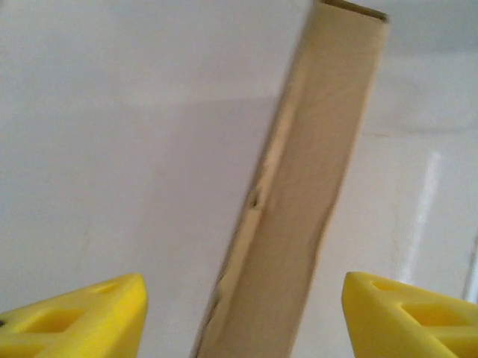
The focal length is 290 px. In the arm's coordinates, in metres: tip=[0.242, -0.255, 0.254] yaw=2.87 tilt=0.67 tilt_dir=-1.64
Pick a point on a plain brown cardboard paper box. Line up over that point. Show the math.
Plain brown cardboard paper box: pixel (261, 292)
Where the gripper would land: (265, 265)
Offset right in the picture ≈ -0.003 m
Offset up in the picture ≈ -0.015 m
Picture right, in the arm's axes = (cos(yaw), sin(yaw)) = (cos(2.87), sin(2.87)) = (-0.963, 0.268)
Picture up, in the arm's axes = (-sin(yaw), cos(yaw)) = (-0.268, -0.963)
Move = offset right × picture right + offset up × picture up = -0.003 × (-0.963, 0.268) + (-0.015) × (-0.268, -0.963) = (0.007, 0.014) m
Goal = tip + move = (0.242, -0.255) + (0.007, 0.014) = (0.249, -0.241) m
Length of the move = √(0.007² + 0.014²) = 0.016 m
Lined up already (within 0.02 m)? 0.016 < 0.02, so yes
